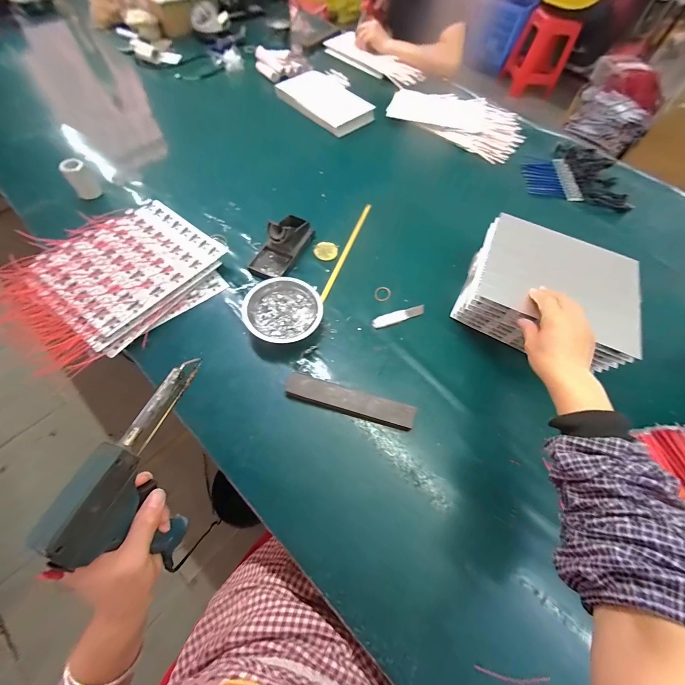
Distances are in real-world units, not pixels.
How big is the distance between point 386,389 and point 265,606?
345 mm

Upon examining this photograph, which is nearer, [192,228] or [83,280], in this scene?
[83,280]

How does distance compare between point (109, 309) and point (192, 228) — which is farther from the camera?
point (192, 228)

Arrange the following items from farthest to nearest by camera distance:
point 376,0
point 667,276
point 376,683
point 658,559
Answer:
point 376,0
point 667,276
point 376,683
point 658,559

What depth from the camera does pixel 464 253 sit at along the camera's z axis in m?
0.62

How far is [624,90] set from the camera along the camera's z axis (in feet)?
5.31

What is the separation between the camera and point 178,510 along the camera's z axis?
99.0cm

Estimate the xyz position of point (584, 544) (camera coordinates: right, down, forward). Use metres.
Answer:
(0.214, 0.179, 0.263)

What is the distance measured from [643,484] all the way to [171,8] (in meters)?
1.57

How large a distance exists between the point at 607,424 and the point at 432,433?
0.21 metres

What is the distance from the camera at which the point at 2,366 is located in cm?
117.0

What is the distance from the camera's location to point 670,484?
256 millimetres

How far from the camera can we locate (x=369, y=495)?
1.364 ft

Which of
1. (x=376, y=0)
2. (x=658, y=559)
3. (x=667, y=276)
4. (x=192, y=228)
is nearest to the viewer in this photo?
(x=658, y=559)

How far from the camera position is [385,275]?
594 mm

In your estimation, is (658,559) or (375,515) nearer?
(658,559)

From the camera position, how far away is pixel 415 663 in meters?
0.34

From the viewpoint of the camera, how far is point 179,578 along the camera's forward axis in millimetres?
900

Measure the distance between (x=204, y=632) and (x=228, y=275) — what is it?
0.57 metres

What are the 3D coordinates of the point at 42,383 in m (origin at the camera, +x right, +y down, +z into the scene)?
(-1.298, 0.178, 1.285)

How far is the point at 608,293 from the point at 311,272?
1.666 ft

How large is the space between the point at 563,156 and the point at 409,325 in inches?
28.08

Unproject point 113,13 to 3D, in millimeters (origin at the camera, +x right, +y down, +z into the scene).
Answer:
(-709, -1020, 921)
